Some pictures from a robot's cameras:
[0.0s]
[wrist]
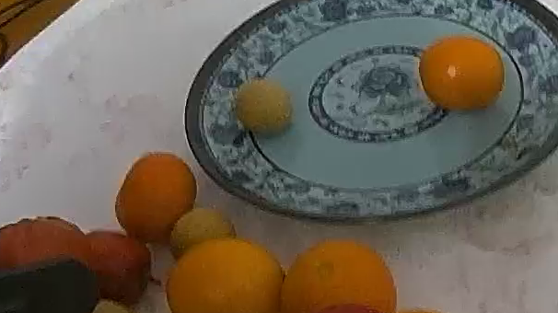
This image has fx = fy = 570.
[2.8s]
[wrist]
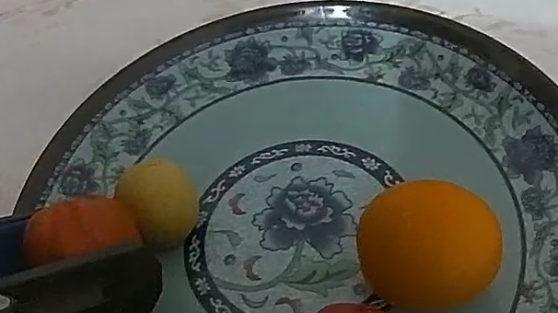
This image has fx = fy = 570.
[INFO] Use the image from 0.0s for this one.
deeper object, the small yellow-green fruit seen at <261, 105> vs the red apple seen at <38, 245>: the small yellow-green fruit
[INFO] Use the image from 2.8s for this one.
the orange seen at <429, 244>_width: 3.5 cm
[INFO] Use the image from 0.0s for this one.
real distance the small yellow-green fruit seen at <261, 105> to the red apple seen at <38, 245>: 12.0 cm
